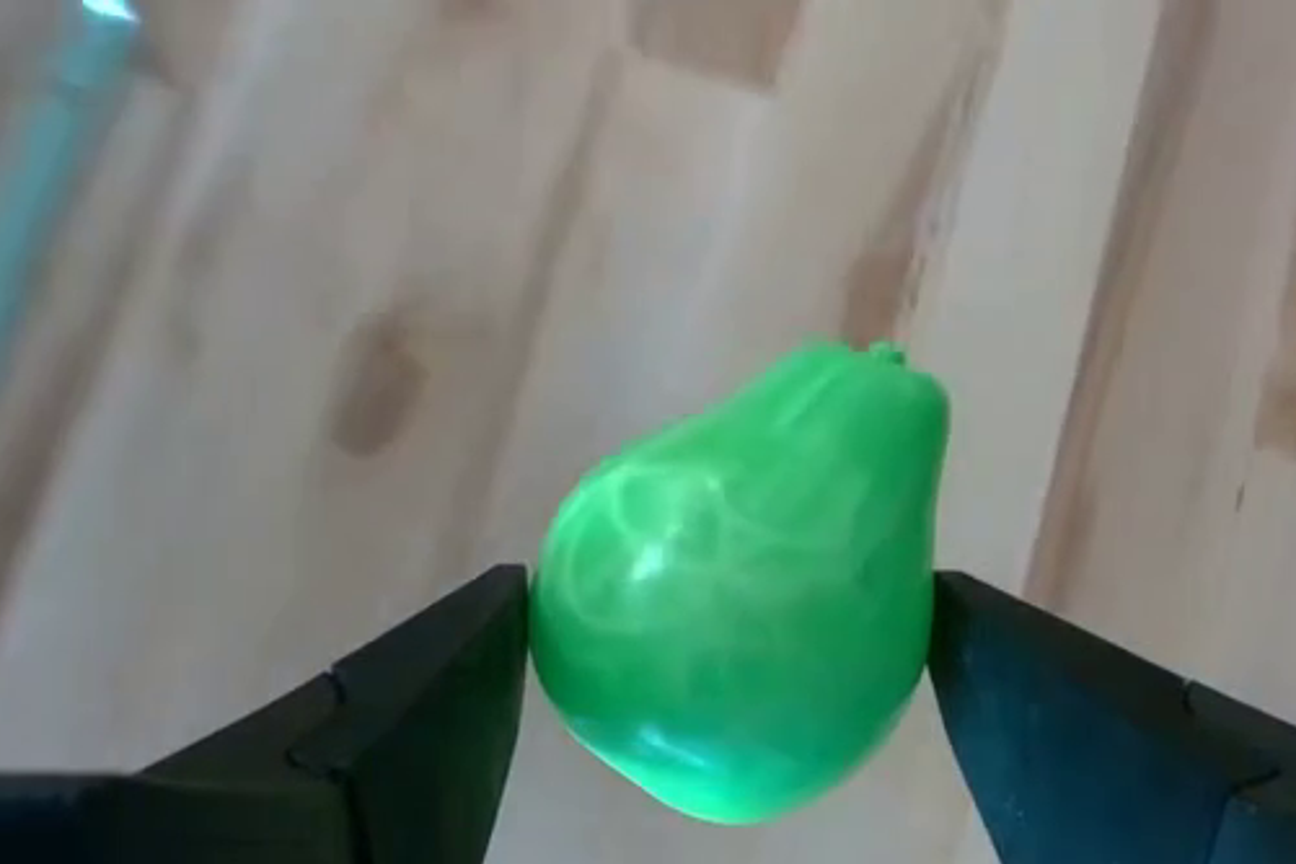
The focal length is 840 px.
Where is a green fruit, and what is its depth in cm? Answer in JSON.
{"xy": [735, 580], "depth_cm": 8.7}
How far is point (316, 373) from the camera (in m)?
0.193
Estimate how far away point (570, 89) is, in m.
0.203
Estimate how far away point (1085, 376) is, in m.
0.195
